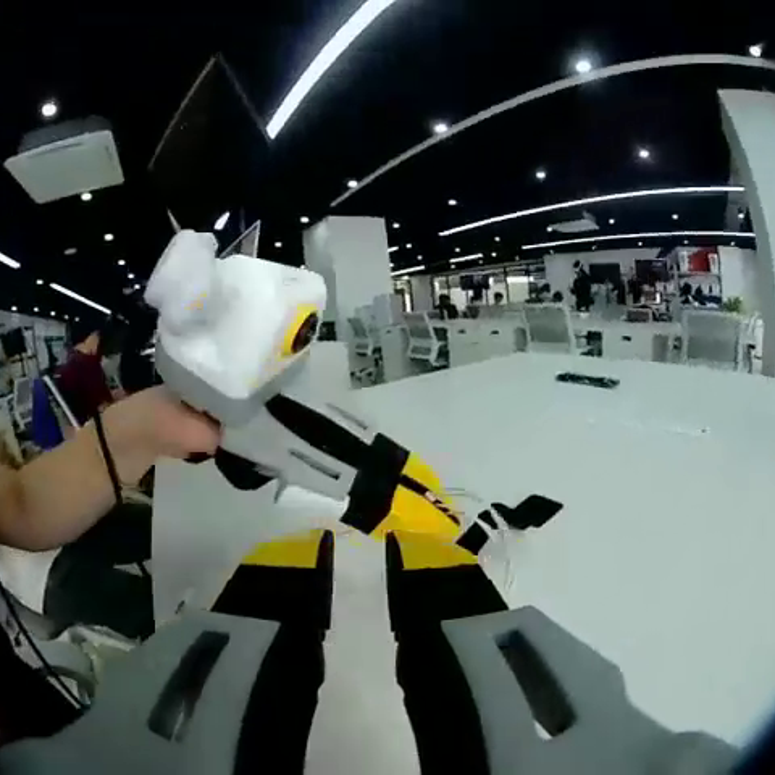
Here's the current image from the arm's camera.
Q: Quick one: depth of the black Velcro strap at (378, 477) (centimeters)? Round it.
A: 17 centimeters
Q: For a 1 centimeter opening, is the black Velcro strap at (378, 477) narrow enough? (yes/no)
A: no
